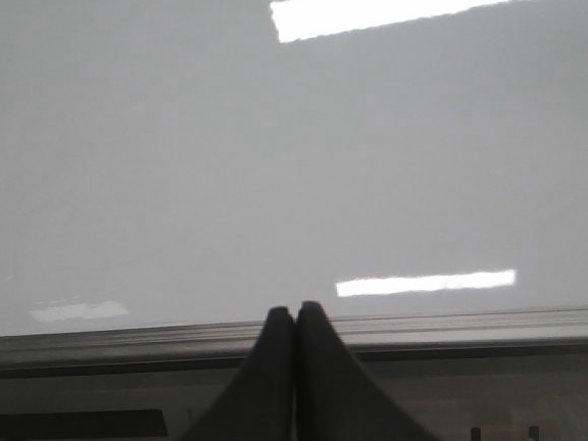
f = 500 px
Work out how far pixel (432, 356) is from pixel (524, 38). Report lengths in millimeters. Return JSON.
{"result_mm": 207}

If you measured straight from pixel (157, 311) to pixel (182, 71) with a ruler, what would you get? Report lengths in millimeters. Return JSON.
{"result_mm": 168}

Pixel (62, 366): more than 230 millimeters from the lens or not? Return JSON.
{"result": true}

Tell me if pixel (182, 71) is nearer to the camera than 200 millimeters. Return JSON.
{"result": false}

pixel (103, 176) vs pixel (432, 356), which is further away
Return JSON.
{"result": "pixel (103, 176)"}

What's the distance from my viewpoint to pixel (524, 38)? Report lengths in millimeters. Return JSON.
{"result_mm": 315}

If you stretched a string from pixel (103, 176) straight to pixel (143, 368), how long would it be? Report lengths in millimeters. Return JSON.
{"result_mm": 134}

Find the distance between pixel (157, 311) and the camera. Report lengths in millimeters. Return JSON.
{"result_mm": 331}

